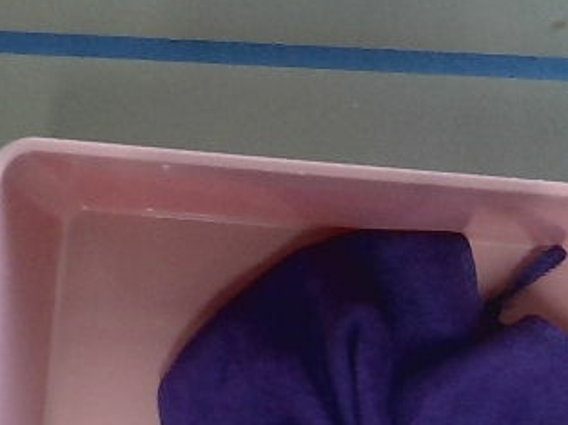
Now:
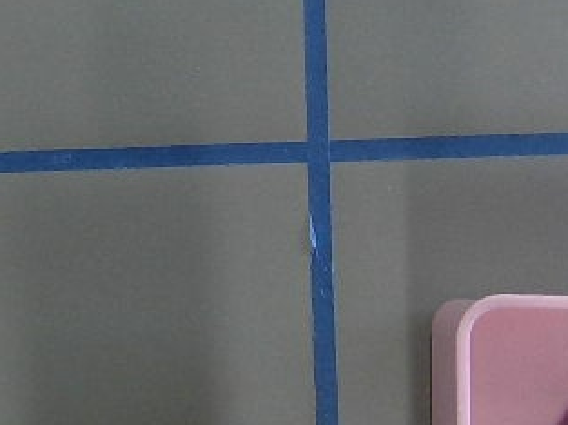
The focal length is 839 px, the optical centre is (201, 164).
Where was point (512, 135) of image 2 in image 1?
[163, 39]
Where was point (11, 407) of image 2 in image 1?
out of view
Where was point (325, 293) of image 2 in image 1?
out of view
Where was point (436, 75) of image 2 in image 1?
out of view
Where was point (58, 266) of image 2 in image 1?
out of view
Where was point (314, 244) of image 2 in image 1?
out of view
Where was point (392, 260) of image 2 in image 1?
hidden
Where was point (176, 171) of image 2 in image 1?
out of view
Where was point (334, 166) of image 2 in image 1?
out of view
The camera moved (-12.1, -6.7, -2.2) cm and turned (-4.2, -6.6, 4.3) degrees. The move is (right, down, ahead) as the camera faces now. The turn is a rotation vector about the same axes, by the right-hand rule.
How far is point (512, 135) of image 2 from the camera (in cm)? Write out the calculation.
Match in image 1: (163, 39)
Lens distortion: small
Corrected for the turn = (163, 39) rotated by (4.2, 6.6, -4.3) degrees = (248, -25)
Shift in x = 248 − 512 = -264 px
Pixels from centre = 248 − 201 = 47 px
Depth = (focal length × move right − pixels from centre × move ahead) / shift = (839 × (-12.1) − 47 × (-2.2)) / (-264) = (-10151.9 − (-103.4)) / (-264) = -10048.5 / (-264) = 38.1 cm
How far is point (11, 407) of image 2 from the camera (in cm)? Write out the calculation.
Match in image 1: out of view, so can't triangulate
Estimated depth ≈ 39.4 cm
